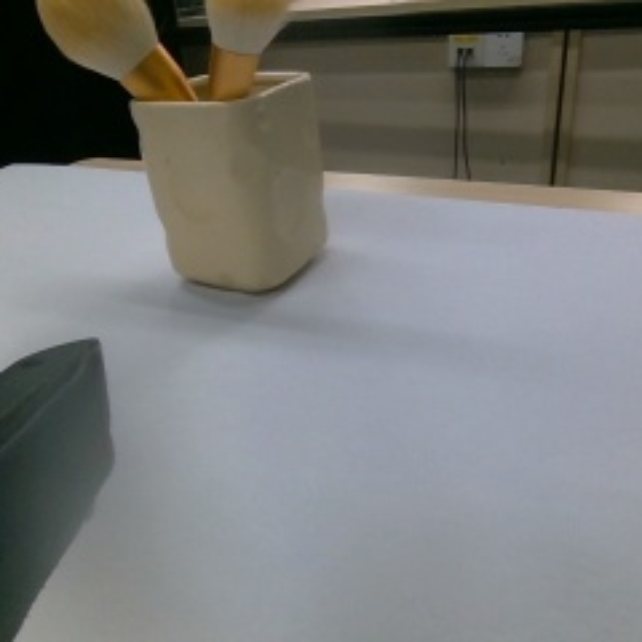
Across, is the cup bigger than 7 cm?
Yes
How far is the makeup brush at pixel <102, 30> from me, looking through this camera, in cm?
27.2
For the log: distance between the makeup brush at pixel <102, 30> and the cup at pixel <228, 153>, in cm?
8.0
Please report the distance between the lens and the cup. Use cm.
28.7
